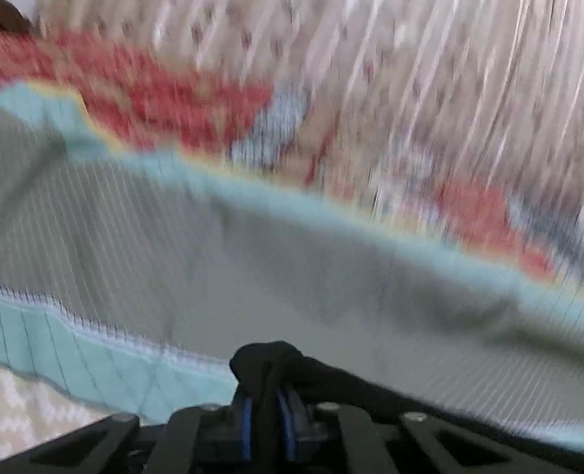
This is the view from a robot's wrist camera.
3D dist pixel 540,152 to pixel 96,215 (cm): 140.4
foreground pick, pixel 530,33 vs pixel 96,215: pixel 96,215
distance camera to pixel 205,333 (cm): 41.3
